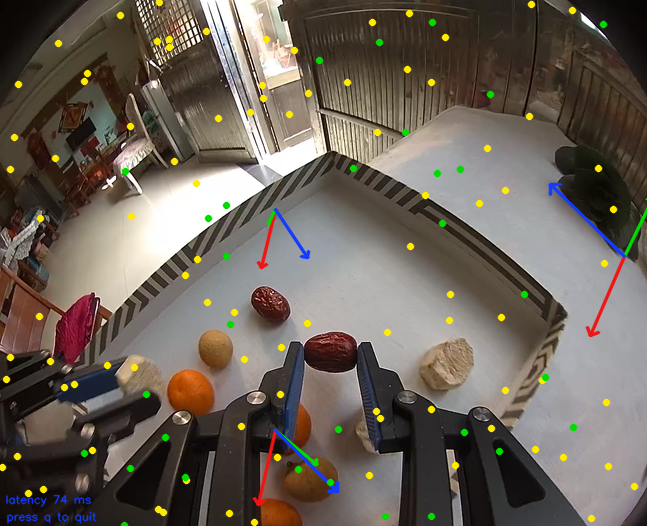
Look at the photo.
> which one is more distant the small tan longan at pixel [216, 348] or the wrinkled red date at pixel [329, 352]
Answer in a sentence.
The small tan longan is deeper.
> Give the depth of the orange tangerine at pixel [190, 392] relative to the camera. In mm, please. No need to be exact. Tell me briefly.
Looks like 123 millimeters.
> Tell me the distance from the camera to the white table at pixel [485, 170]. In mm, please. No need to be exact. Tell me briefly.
217 millimeters.
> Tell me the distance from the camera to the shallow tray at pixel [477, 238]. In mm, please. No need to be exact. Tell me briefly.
Roughly 137 millimeters from the viewpoint.
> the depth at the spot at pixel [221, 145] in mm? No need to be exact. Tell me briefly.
1674 millimeters or so.
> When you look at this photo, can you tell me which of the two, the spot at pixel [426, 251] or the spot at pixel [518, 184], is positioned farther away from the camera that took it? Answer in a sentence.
It's the spot at pixel [518, 184].
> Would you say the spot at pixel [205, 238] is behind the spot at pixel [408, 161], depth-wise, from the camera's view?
No
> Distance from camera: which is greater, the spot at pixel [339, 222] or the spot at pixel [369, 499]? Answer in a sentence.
I'd go with the spot at pixel [339, 222].
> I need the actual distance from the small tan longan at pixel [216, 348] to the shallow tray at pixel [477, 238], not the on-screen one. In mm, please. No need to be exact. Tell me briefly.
About 178 millimeters, straight-line.
